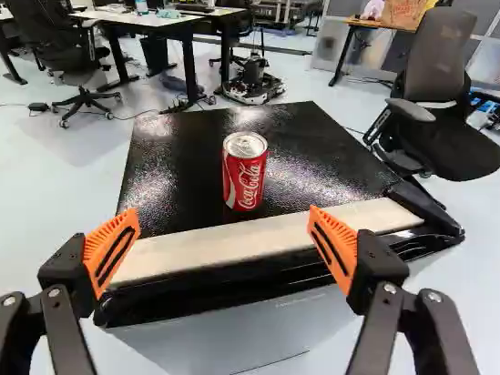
1. open gripper how much for the red can? Use metres. Leave out the unit.
0.05
2. Estimate how far from the lens the pale strip is. Use metres. Leave out the unit.
0.29
3. how long is the red can
Use metres. Leave out the unit.
0.11
